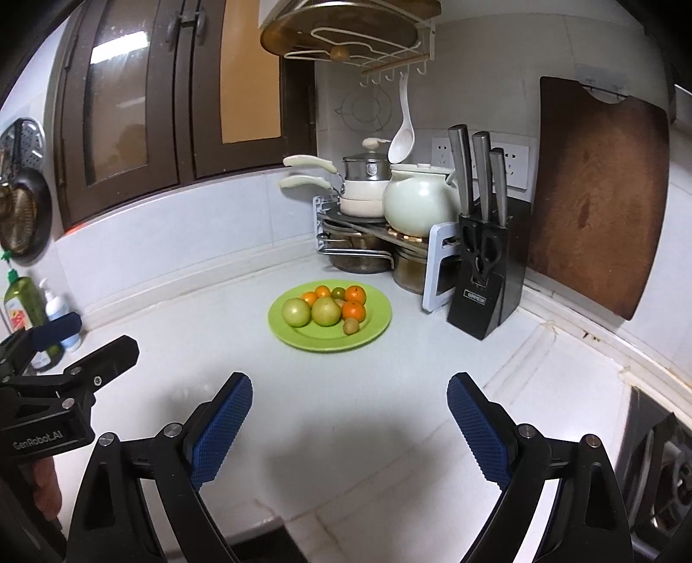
If I tell you to grab whichever is farther left in the image, which do you take, the black knife block at column 479, row 309 or the green fruit at column 294, row 311? -> the green fruit
Which way should the wrist shift in the image, left or right, to go from hovering above the black knife block at column 479, row 309 to hovering above the green fruit at column 294, row 311? -> left
